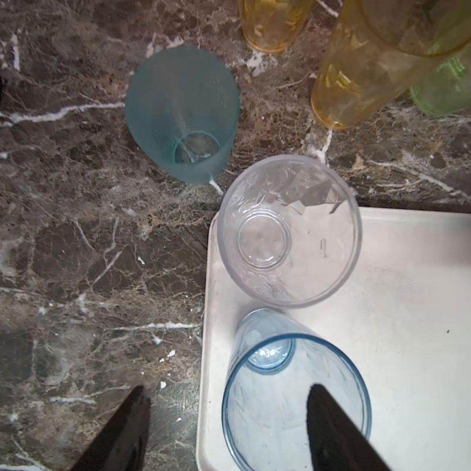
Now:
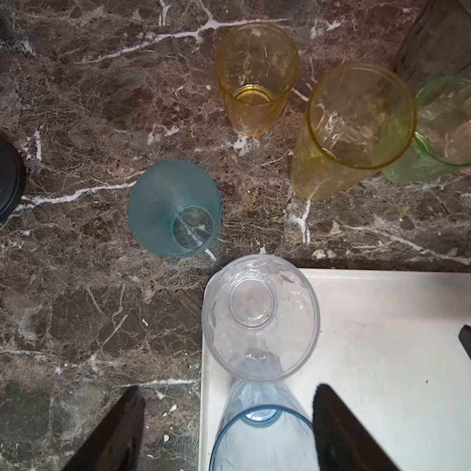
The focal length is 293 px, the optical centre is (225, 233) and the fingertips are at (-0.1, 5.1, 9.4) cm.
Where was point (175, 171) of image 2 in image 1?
[183, 60]
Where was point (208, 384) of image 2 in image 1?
[211, 328]
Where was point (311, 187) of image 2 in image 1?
[334, 113]
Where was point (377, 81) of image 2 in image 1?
out of view
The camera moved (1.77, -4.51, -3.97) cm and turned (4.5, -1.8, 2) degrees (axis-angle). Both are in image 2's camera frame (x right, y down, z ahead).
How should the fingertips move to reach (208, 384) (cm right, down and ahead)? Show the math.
In image 1: (211, 328)
Lens distortion: small, but non-square pixels can throw off triangulation
Depth by eye ~ 33.5 cm
Right of the camera ~ -1.9 cm
Down from the camera ~ 16.1 cm
From the fingertips = (right, down, depth) - fingertips = (-1.9, 16.1, 33.5) - (-0.1, 5.1, 9.4) = (-1.8, 11.0, 24.1) cm
Between the fingers? no
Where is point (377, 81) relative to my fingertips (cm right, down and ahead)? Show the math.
In image 1: out of view, so can't triangulate
Depth by eye ~ 23.6 cm
Right of the camera ~ 12.3 cm
Down from the camera ~ -11.5 cm
From the fingertips = (right, down, depth) - fingertips = (12.3, -11.5, 23.6) - (-0.1, 5.1, 9.4) = (12.4, -16.6, 14.2) cm
Between the fingers? no
